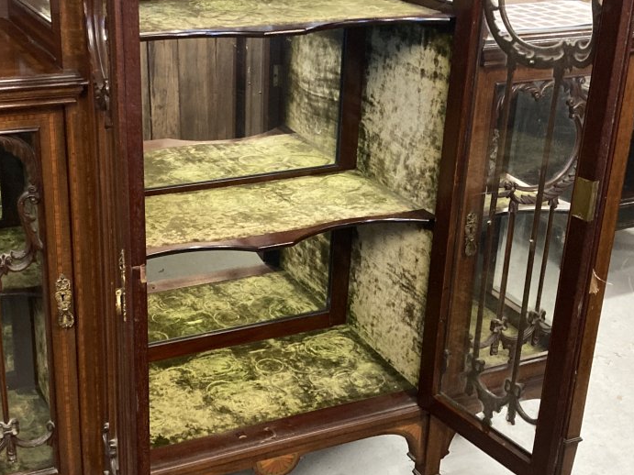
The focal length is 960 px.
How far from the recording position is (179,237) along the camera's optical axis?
185cm

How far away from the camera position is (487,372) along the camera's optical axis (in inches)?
79.5

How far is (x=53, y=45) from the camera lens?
161 centimetres

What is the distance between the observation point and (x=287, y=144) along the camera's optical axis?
238 cm

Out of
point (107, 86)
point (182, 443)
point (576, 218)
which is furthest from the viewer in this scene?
point (182, 443)

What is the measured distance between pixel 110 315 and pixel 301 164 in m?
0.79

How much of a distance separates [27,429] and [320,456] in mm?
1040

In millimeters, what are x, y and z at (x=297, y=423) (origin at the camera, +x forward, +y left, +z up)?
(2077, 43, -403)

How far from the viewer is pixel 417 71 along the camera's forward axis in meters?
2.05

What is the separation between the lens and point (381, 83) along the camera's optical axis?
218 cm

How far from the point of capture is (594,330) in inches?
92.7

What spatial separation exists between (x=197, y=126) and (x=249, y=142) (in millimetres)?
134

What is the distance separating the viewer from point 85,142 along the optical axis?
1.59 metres

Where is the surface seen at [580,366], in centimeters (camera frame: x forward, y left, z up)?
(233, -63, -31)

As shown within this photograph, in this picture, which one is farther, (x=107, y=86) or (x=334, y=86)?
(x=334, y=86)

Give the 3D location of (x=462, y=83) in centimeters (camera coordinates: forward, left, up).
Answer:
(188, -28, 30)

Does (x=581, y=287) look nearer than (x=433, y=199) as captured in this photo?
Yes

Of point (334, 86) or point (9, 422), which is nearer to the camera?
point (9, 422)

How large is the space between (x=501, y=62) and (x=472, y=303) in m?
0.52

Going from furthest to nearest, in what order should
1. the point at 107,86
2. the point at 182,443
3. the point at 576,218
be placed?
the point at 182,443
the point at 576,218
the point at 107,86

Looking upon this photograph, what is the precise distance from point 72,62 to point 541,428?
3.47 feet

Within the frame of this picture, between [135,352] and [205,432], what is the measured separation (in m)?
0.64

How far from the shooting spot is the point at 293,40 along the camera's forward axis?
2348 millimetres
